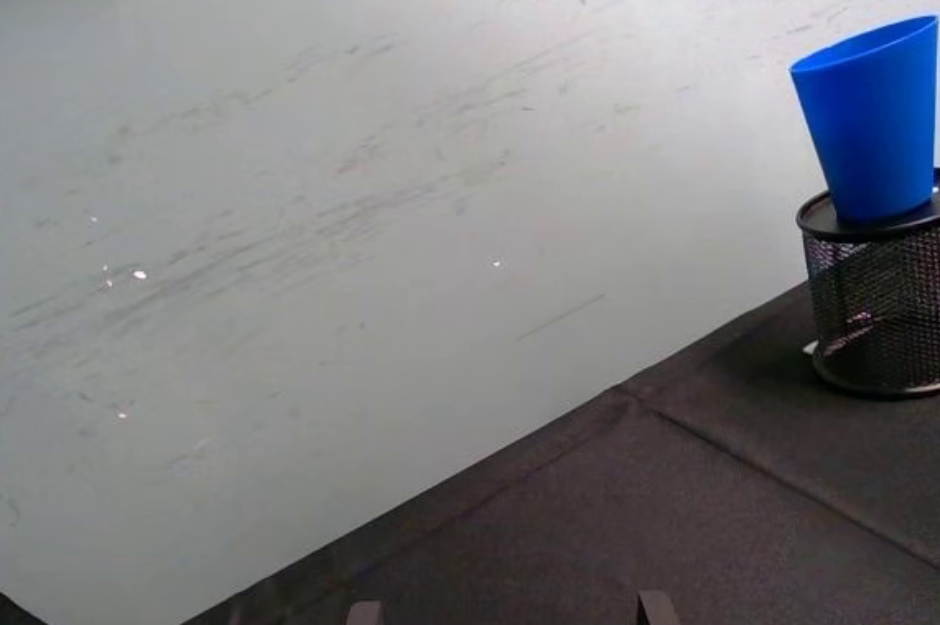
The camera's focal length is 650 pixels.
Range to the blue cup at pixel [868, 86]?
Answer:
That's 29.2 centimetres.
